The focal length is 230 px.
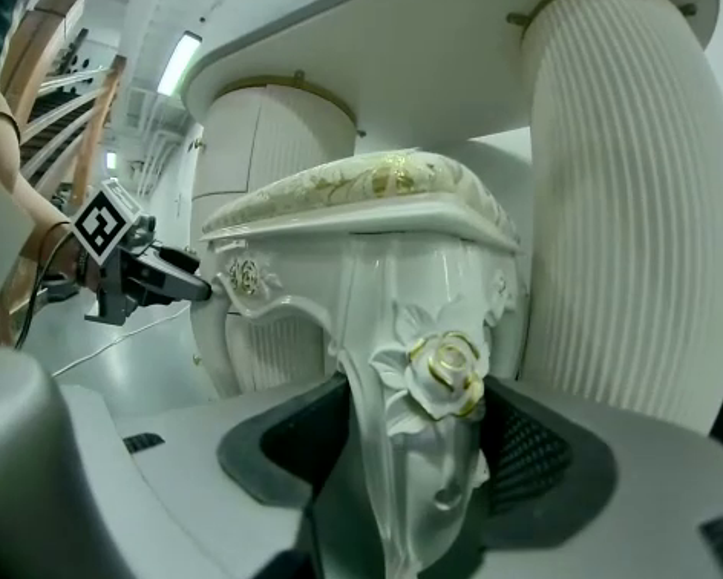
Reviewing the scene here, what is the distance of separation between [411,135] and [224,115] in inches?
19.64

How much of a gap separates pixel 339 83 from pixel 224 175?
0.301 metres

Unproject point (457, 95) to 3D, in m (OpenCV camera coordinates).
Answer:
(0.191, -0.431, 0.382)

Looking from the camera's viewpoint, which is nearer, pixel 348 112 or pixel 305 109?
pixel 305 109

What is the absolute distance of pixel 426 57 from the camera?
0.292 meters

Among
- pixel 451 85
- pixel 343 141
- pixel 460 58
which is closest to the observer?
pixel 460 58

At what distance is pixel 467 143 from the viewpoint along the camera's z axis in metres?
0.580

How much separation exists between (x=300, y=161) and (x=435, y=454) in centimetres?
49.7

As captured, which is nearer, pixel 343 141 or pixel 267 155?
pixel 267 155

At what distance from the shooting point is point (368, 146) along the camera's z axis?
69.6 centimetres

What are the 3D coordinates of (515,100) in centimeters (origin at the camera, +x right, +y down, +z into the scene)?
(32.1, -42.5, 34.3)

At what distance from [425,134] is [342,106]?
264 millimetres

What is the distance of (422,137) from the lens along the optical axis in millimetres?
604

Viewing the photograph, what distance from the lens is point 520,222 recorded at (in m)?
0.522

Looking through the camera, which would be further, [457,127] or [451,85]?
[457,127]

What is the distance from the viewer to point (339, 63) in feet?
1.107

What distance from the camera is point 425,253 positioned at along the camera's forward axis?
7.7 cm

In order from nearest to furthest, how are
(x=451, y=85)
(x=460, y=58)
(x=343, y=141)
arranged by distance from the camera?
1. (x=460, y=58)
2. (x=451, y=85)
3. (x=343, y=141)

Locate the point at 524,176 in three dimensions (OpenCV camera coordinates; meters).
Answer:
(0.442, -0.316, 0.494)

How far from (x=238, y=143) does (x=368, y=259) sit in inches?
18.37

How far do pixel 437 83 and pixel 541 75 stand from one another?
0.262 meters

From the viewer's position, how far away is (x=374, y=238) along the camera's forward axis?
0.276 ft

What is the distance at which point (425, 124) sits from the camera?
53.0 cm
